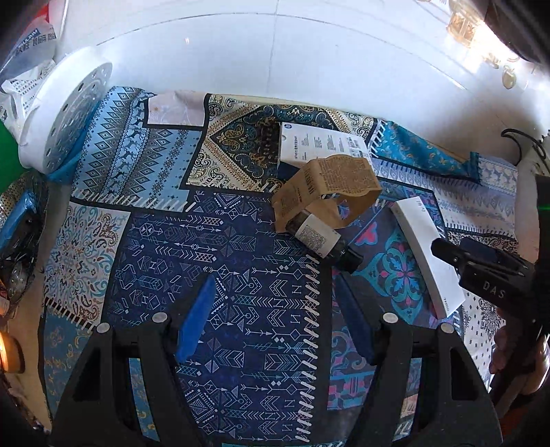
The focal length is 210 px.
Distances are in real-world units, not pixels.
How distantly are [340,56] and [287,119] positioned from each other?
0.119 meters

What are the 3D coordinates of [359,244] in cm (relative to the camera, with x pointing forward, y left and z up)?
(21.8, -9.1, -2.4)

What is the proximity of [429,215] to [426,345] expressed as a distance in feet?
0.864

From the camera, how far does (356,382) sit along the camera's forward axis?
0.149 metres

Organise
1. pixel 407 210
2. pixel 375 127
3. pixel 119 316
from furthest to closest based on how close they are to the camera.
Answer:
pixel 375 127
pixel 407 210
pixel 119 316

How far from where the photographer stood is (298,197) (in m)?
0.191

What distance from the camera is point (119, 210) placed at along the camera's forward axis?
0.678 feet

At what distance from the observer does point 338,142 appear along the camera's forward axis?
0.817ft

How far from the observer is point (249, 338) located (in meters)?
0.165

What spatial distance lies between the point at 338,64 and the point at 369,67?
0.146 ft

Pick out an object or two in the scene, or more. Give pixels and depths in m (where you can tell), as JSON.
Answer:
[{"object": "white perforated disc", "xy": [65, 110]}, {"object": "patterned blue cloth", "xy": [220, 261], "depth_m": 0.196}, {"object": "brown cardboard sleeve", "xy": [327, 193], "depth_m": 0.166}, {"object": "metal strainer basket", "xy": [21, 227]}, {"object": "white printed box", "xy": [320, 144], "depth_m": 0.242}, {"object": "small dark bottle", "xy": [320, 241], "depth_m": 0.191}]

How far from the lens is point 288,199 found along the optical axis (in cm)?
20.4

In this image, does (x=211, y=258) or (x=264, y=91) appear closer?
(x=211, y=258)

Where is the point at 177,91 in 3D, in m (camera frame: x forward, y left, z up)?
(0.242, 0.144, 0.191)

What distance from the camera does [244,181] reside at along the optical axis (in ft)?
0.804

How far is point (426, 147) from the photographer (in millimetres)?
260

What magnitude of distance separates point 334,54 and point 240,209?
23.5cm

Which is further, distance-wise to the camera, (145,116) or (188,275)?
(145,116)
